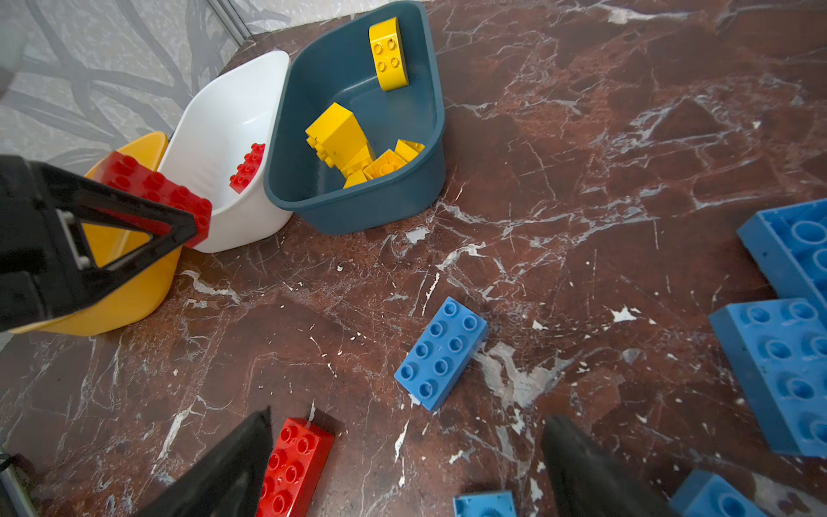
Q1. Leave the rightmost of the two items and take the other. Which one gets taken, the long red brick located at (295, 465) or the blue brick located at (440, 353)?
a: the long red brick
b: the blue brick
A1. a: the long red brick

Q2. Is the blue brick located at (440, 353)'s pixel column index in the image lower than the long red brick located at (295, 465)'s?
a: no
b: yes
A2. a: no

